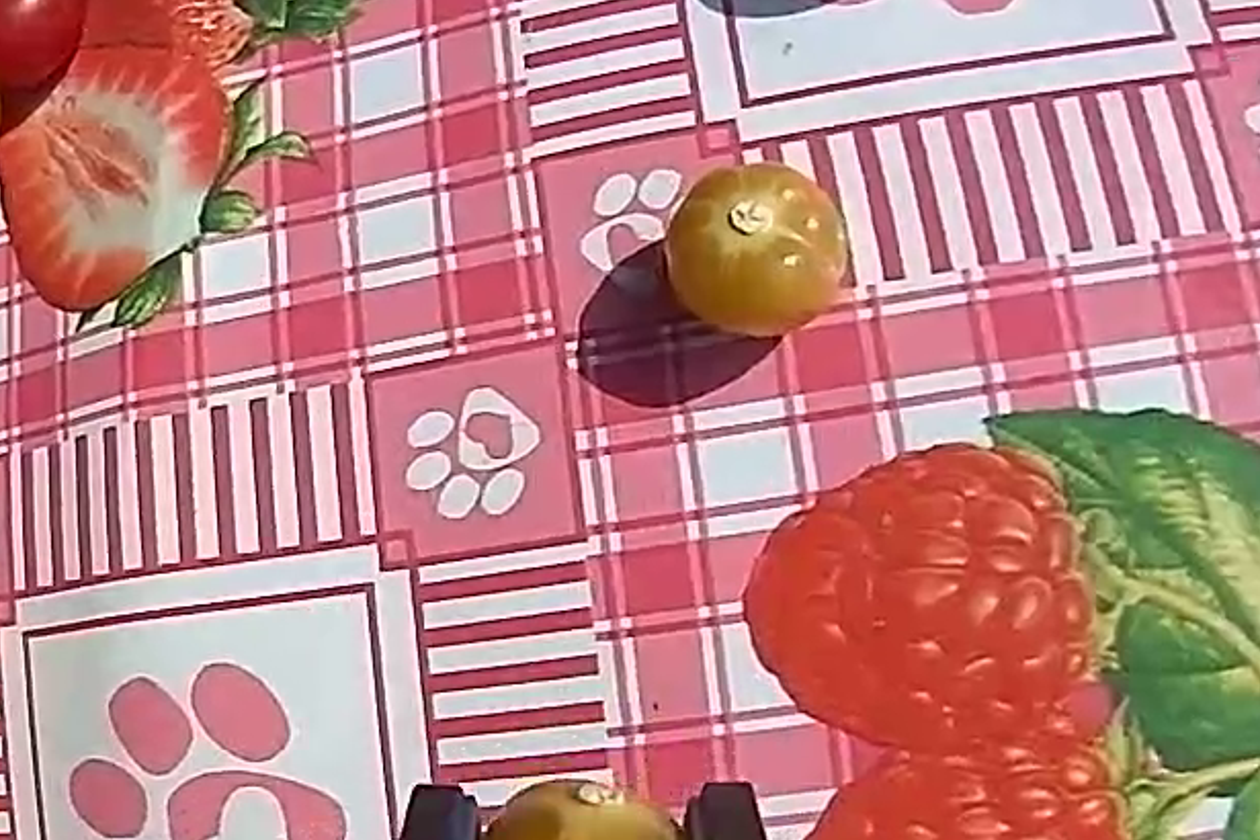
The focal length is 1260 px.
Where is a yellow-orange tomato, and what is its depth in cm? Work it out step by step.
Location: (759, 253)
Opposite edges: (664, 250), (849, 250)
Size in pixels = 849 − 664 = 185 px
Actual size ≈ 2.3 cm
Depth = focal length × actual size ÷ size in pixels = 1260 × 2.3 ÷ 185 = 15.7 cm
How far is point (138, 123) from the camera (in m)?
0.201
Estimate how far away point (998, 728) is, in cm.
15.7
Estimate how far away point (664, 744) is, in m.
0.168
